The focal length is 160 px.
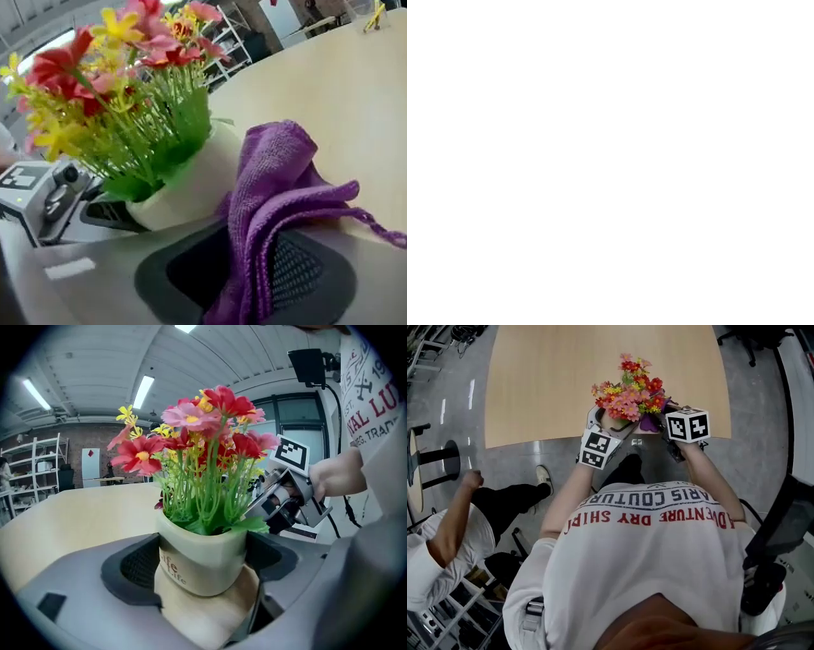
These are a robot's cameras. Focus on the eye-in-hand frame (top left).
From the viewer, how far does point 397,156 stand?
74mm

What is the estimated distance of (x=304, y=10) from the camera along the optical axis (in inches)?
80.87

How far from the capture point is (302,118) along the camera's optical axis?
201mm

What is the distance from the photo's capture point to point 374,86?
126 mm

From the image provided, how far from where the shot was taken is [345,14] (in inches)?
59.09

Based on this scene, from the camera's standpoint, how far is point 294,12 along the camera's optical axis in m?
1.89

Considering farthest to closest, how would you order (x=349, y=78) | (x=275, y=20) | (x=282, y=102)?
(x=275, y=20)
(x=282, y=102)
(x=349, y=78)

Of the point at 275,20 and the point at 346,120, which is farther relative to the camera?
the point at 275,20

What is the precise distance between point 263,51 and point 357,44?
137.71 inches

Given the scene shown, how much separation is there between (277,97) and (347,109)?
0.614ft

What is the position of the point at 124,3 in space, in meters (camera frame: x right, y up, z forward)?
(-1.719, 2.853, 2.265)

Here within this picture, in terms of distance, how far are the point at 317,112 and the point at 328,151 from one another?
0.09 m

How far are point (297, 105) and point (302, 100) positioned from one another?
1.4 centimetres

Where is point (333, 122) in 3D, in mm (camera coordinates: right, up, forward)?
(151, 44, 150)

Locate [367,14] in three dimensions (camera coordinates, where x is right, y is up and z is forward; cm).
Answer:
(43.1, 40.7, 19.3)

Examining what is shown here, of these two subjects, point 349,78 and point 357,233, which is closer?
point 357,233

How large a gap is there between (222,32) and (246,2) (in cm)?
101.3

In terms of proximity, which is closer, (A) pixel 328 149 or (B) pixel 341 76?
(A) pixel 328 149

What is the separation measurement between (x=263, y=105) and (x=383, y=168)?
286 mm

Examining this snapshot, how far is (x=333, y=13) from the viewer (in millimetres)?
1719

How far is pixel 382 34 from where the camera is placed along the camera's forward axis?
0.560 feet

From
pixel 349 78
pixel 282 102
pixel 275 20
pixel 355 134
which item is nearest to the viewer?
pixel 355 134

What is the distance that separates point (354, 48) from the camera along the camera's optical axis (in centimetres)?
22.7
